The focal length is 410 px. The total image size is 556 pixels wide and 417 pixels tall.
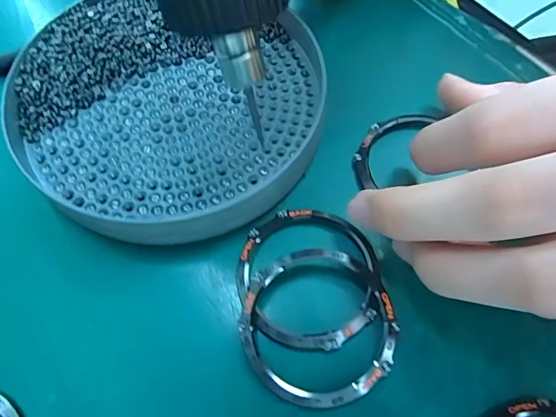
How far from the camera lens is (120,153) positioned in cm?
15.2

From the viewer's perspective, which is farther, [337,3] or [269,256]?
[337,3]

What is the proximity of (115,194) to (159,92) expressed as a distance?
0.152ft

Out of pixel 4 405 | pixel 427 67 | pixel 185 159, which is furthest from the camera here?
pixel 427 67

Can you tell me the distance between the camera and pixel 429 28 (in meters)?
0.19

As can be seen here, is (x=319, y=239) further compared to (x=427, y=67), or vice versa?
(x=427, y=67)

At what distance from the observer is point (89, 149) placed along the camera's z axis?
0.502 feet

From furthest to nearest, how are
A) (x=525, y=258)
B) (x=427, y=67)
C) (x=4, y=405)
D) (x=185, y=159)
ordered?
(x=427, y=67), (x=185, y=159), (x=4, y=405), (x=525, y=258)

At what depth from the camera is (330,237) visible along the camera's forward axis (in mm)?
142

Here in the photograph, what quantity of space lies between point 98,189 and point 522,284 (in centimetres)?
13.3

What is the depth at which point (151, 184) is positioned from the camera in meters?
0.15

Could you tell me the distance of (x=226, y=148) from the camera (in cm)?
15.2

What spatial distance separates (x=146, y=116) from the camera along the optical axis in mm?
160

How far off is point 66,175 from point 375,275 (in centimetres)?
11.3

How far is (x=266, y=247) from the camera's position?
0.461ft

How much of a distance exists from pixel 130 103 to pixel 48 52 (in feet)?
0.12

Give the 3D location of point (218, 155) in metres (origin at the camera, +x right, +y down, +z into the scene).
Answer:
(-0.021, -0.019, 0.150)

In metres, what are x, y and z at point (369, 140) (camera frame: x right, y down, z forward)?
(0.035, -0.026, 0.158)

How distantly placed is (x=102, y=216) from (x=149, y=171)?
22 mm

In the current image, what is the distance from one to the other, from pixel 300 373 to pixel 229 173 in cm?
7.1

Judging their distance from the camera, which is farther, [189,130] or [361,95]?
[361,95]

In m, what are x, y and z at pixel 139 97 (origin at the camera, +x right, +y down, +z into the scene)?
(-0.054, -0.043, 0.163)

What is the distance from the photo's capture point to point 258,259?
0.14 metres
